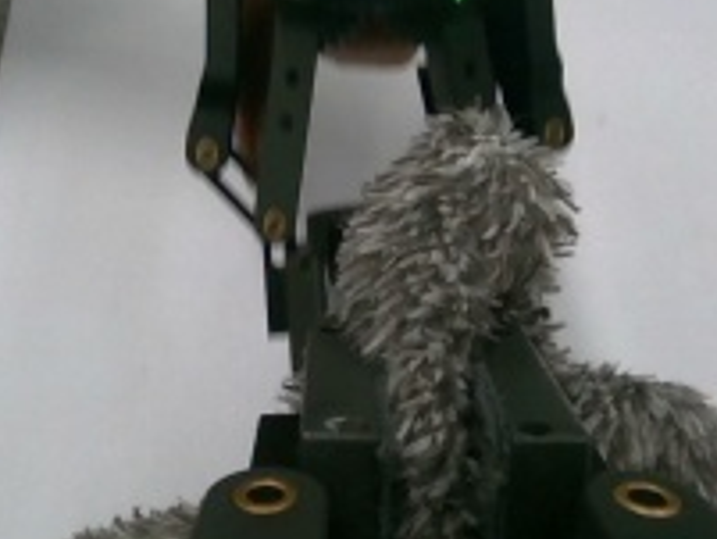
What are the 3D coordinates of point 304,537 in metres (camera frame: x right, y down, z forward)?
(-0.005, 0.023, 0.064)

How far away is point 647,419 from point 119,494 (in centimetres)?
18.4

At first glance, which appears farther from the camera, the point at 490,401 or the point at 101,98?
the point at 101,98

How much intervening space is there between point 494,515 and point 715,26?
14.56 inches

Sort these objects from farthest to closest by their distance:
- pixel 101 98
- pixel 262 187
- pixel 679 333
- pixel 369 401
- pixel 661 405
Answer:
pixel 101 98 → pixel 679 333 → pixel 262 187 → pixel 661 405 → pixel 369 401

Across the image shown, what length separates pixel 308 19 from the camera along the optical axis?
0.176 meters

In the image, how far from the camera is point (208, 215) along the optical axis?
29.7 centimetres

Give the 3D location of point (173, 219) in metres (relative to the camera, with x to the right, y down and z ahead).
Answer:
(-0.071, -0.019, 0.294)

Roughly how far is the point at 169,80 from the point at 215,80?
17.0 cm

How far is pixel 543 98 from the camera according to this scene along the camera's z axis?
185 mm

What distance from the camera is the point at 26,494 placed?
0.771 ft

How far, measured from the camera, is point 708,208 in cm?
32.0

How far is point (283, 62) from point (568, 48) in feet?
0.743

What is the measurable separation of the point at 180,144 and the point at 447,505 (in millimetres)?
256

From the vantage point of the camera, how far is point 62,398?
0.252m

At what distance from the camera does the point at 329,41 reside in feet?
0.602

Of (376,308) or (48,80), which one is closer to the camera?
(376,308)

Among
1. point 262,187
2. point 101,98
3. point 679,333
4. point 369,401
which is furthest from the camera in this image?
point 101,98

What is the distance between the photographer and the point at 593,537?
0.220ft

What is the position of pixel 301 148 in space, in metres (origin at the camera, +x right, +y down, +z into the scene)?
(-0.013, -0.028, 0.180)

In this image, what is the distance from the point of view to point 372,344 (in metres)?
0.092

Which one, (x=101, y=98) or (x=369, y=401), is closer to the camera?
(x=369, y=401)

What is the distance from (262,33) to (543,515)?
141 millimetres
